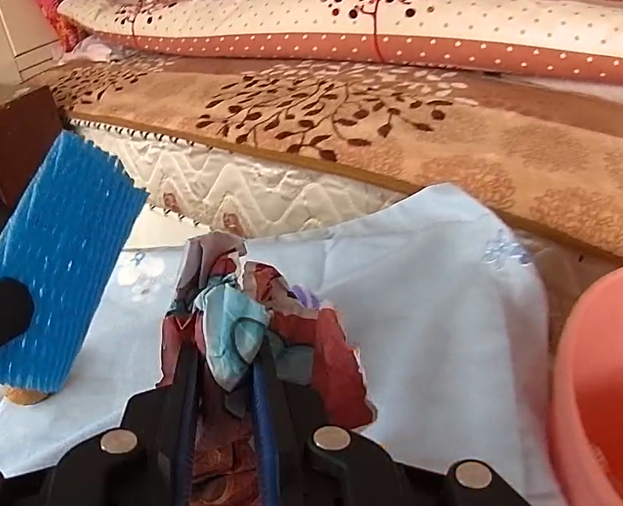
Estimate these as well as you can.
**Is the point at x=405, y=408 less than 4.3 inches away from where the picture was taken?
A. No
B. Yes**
A

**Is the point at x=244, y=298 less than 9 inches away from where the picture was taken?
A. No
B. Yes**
B

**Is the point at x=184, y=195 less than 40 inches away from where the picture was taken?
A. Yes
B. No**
A

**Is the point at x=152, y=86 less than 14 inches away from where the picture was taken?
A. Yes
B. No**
B

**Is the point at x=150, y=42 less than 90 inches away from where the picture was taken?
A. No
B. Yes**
B

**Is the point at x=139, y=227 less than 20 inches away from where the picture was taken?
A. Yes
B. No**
B

